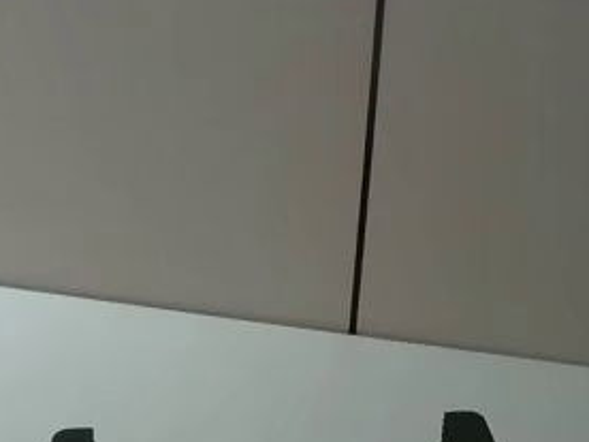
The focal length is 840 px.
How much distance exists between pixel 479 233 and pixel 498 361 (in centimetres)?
8.2

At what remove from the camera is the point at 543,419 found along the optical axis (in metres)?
0.461

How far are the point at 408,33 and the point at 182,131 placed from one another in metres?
0.137

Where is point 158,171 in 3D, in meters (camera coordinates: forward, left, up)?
(0.486, 0.079, 0.029)

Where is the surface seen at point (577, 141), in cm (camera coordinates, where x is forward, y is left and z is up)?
(43.4, -14.3, 4.0)

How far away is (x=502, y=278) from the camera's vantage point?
1.581 feet

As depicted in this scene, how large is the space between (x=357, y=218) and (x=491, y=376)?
0.119 metres

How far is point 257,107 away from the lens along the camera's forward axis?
17.92 inches

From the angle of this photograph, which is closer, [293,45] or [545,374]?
[293,45]

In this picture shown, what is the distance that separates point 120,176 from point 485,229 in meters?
0.211

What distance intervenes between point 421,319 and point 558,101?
0.153 meters

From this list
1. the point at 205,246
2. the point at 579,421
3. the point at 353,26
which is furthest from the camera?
the point at 205,246

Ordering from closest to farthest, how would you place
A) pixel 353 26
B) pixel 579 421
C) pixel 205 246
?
1. pixel 353 26
2. pixel 579 421
3. pixel 205 246

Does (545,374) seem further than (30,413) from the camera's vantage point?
Yes

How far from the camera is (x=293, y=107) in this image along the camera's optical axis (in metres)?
0.452

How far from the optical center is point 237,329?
1.688 feet

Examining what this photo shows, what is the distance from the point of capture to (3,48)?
46.2 cm

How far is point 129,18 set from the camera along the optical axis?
0.441m

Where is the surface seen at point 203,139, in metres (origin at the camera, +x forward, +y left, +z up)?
(0.471, 0.051, 0.046)

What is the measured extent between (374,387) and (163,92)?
0.663ft

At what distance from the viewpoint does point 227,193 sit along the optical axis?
0.486 metres

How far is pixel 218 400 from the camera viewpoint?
461 mm

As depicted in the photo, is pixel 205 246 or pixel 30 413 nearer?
pixel 30 413
